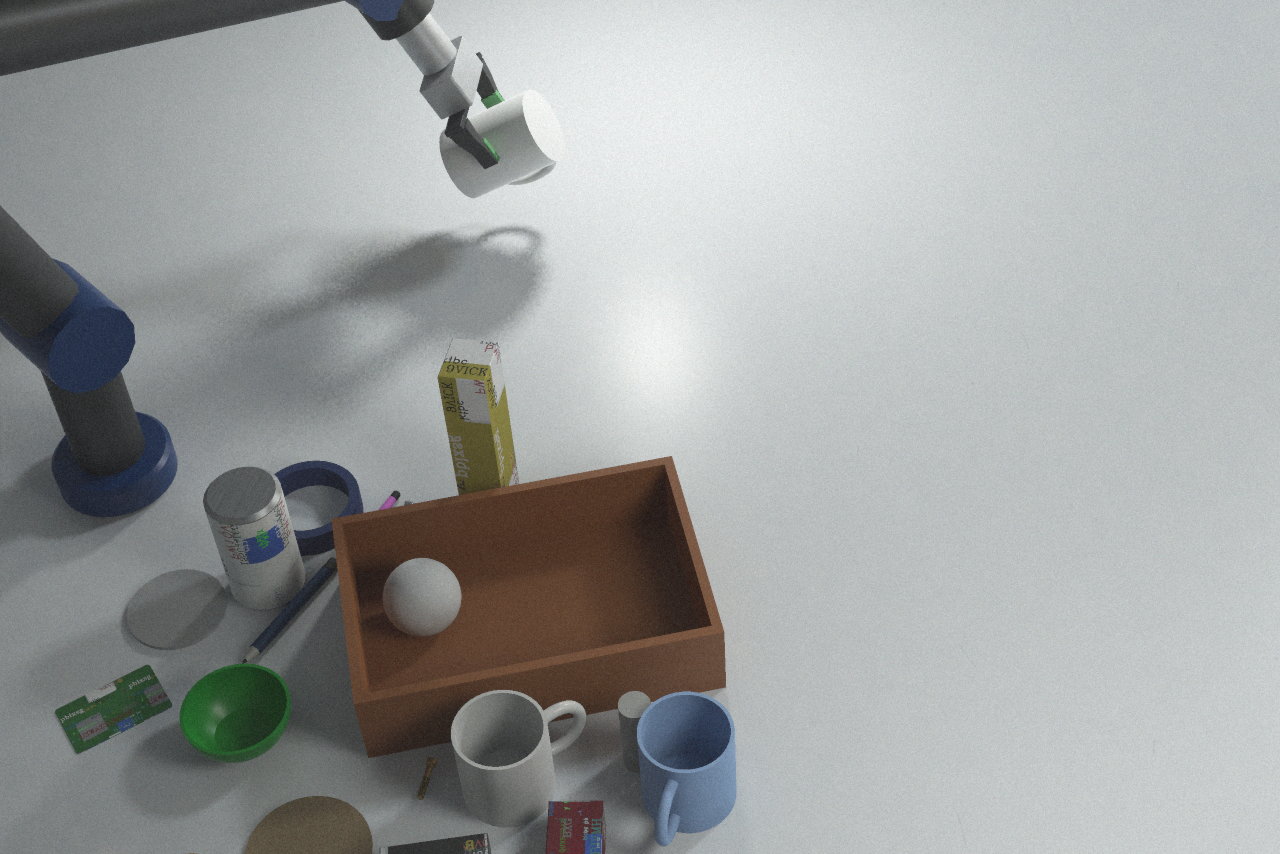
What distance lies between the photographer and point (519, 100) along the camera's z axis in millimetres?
1888

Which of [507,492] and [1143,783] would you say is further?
[507,492]

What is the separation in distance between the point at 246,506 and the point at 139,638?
0.17 metres

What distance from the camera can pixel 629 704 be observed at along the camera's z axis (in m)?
1.49

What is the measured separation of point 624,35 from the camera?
2247 mm

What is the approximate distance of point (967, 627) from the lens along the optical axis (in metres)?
1.62

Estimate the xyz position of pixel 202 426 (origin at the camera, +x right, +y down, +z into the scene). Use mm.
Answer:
(-421, 0, 1831)

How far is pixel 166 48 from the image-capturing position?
7.476 feet

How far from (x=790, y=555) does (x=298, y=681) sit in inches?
17.30

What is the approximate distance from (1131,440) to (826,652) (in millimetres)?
376

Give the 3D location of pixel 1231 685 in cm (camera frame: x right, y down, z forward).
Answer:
(48.5, 21.2, 156.0)

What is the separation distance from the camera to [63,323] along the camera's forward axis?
5.236 ft

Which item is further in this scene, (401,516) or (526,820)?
(401,516)

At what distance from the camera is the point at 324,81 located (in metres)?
2.21

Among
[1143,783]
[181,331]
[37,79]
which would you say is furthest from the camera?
[37,79]

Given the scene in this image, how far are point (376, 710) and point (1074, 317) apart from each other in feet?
2.64

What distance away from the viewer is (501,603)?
165.7cm
